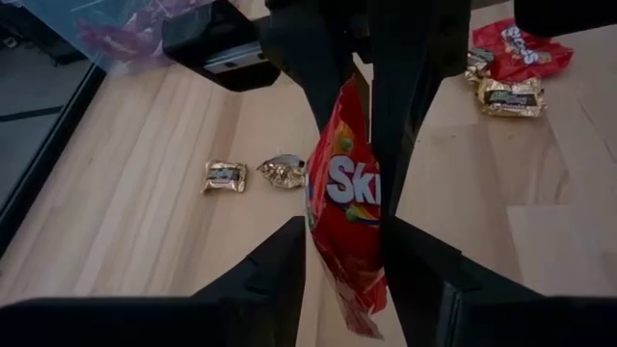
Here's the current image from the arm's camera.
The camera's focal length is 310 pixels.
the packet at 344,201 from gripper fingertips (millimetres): 23
